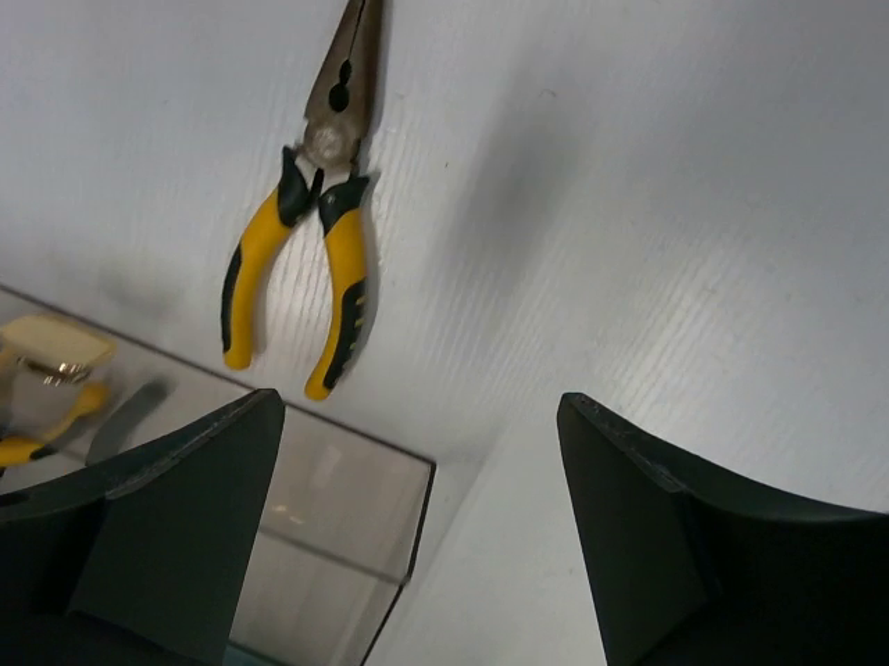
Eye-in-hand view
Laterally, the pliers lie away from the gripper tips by 3.6 centimetres left.
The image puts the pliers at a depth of 19.2 centimetres.
